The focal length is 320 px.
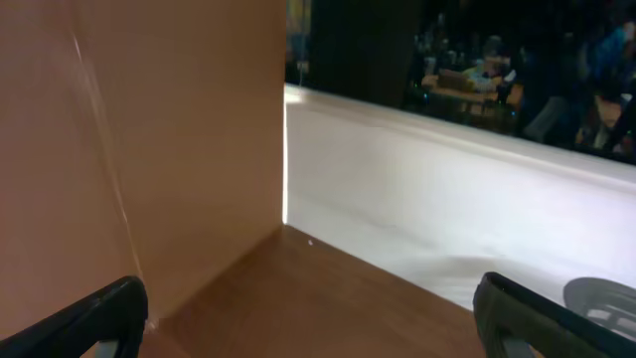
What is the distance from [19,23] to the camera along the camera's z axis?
13.34 inches

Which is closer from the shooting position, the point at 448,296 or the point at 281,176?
the point at 448,296

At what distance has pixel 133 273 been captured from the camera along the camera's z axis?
1.825 ft

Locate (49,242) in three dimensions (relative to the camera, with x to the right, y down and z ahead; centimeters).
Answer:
(-36.0, 8.3, 42.7)

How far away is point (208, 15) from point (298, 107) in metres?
0.30

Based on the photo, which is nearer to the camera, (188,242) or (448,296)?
(188,242)

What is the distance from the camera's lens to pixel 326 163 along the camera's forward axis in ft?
2.58

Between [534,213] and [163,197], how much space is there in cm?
65.7

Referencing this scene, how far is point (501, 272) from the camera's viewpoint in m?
0.65

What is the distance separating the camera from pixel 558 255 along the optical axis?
1.893 ft

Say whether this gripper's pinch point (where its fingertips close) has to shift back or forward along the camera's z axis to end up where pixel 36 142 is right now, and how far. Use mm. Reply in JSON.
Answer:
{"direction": "forward", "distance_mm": 285}

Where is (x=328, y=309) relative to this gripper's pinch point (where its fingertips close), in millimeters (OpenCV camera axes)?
(22, 248, 604)

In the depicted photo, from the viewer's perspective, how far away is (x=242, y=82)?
24.98 inches

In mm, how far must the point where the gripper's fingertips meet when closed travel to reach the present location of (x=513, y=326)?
52

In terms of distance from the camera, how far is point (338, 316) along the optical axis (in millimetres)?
683

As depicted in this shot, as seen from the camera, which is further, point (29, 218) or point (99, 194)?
point (99, 194)

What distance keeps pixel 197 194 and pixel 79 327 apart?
58.7 centimetres

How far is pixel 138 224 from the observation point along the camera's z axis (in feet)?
1.75

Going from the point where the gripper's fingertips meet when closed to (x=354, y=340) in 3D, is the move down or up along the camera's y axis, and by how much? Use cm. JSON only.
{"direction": "down", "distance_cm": 28.5}

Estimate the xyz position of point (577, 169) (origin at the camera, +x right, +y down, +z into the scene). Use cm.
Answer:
(42.0, -1.7, 51.7)

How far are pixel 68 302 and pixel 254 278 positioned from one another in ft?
1.19

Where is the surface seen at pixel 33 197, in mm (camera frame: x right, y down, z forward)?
(-354, 22, 395)

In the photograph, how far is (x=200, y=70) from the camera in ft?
1.78

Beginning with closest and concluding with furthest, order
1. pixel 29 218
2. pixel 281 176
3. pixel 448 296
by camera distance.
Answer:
pixel 29 218
pixel 448 296
pixel 281 176

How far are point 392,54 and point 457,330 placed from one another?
67.8cm

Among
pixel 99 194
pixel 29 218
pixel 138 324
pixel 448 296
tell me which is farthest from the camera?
pixel 448 296

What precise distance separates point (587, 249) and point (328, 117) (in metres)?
0.54
